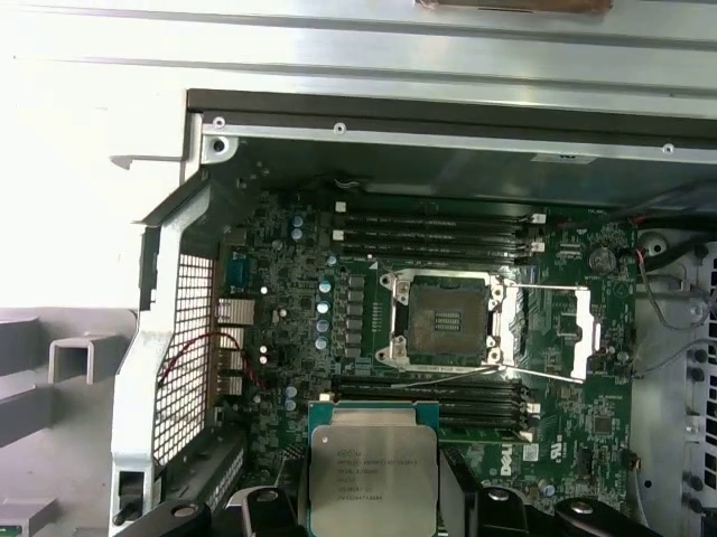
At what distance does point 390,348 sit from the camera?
32.5 cm

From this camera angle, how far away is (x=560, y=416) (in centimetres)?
32.9

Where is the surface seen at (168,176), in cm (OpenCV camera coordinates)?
(-7.9, -4.1, 18.3)

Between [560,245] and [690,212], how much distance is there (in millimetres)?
104

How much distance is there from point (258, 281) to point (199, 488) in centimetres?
14.4

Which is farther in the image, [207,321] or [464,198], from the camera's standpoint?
[464,198]

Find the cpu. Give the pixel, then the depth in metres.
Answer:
(374,476), 0.143 metres

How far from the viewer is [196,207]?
0.644ft

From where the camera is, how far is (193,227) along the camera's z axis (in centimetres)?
20.3

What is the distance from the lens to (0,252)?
1.136 ft

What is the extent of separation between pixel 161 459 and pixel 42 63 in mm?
329

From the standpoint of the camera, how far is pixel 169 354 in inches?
9.06

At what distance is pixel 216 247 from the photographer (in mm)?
295

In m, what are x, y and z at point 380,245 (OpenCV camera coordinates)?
(0.016, -0.021, 0.327)

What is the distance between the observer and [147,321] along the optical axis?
19.3cm

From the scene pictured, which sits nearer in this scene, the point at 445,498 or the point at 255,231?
the point at 445,498

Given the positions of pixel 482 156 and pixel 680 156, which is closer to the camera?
pixel 680 156

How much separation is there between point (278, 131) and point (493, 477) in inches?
11.34
